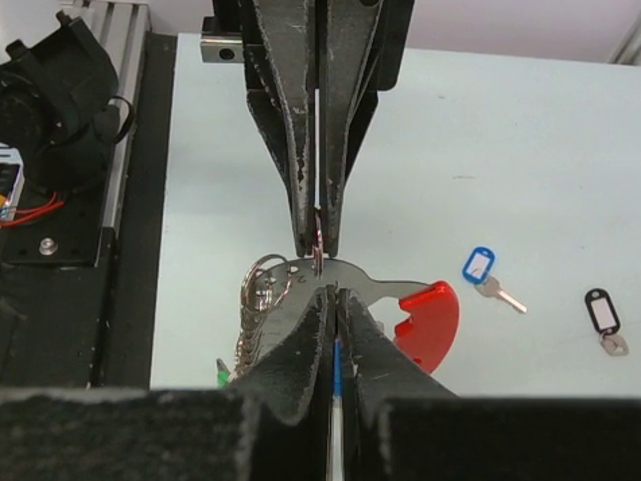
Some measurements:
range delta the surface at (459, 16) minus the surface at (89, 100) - 0.335 meters
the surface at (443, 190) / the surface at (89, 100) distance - 0.349 meters
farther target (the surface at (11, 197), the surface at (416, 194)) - the surface at (416, 194)
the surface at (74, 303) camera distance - 0.424 meters
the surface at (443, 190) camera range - 0.560 meters
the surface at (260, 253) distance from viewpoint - 0.480 meters
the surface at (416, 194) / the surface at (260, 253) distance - 0.181 meters
